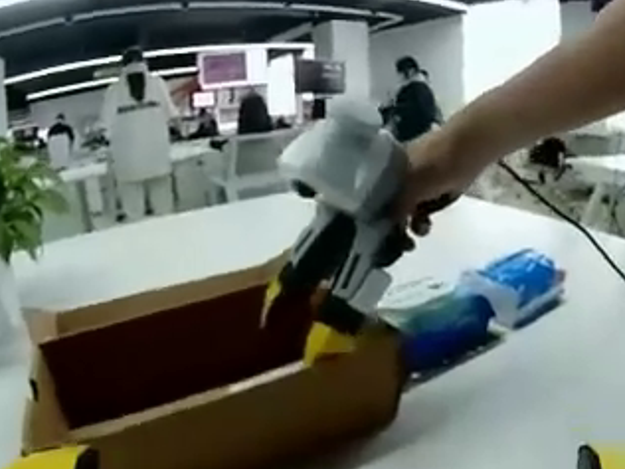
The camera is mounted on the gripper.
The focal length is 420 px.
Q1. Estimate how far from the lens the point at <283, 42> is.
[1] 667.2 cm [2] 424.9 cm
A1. 1

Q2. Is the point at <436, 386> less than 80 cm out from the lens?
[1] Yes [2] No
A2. 1

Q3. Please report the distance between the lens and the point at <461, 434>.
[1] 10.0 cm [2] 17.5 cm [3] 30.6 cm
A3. 3

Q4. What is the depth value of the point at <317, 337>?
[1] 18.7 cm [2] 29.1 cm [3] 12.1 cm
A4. 2

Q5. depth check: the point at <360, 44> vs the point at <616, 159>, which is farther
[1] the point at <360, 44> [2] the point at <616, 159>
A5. 1

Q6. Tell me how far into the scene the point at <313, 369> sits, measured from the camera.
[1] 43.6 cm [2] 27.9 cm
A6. 2

